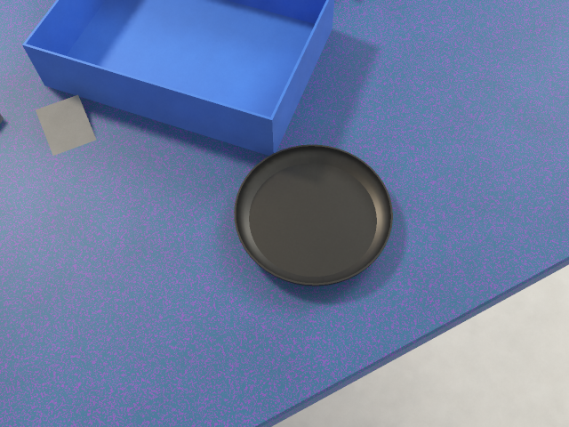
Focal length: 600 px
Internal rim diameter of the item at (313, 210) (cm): 13.6 cm
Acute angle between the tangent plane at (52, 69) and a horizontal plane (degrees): 90 deg
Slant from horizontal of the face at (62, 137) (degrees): 14 deg
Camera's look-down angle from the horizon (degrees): 62 deg
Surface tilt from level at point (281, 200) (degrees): 0 deg
